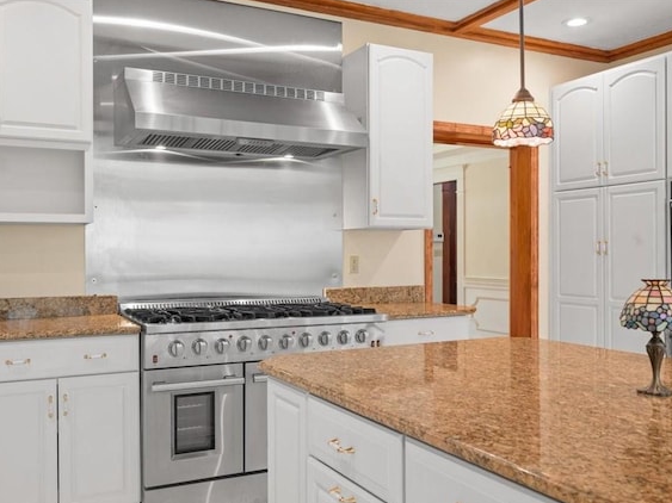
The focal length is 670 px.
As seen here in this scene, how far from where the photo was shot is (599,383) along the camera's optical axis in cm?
175

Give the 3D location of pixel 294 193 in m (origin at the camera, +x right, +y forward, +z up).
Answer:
(-0.26, 4.14, 0.36)

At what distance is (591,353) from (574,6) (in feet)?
9.27

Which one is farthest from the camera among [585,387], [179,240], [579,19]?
[579,19]

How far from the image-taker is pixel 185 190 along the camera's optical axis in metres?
3.80

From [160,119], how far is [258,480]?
1.82 meters

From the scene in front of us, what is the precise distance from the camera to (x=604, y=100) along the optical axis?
4.57 m

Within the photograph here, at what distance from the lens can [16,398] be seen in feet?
9.20

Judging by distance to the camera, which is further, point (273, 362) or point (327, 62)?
point (327, 62)

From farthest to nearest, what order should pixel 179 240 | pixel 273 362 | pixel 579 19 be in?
pixel 579 19 → pixel 179 240 → pixel 273 362

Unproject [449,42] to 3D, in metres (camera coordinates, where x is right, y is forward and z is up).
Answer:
(0.78, 4.65, 1.45)

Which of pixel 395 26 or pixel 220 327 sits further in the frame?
pixel 395 26

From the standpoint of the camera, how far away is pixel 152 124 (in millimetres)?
3210

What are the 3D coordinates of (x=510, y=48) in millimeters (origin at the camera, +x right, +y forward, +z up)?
(1270, 4917, 1484)

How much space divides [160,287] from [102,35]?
141 centimetres

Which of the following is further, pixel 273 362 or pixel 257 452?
pixel 257 452

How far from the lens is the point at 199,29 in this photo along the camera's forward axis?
3.85 m

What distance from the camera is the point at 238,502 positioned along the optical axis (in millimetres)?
3201

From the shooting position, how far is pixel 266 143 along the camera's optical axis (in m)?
3.65

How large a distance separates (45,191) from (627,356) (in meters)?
2.77

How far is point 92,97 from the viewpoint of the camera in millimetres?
3276

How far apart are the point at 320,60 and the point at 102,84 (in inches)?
53.6

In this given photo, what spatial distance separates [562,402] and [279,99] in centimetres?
272
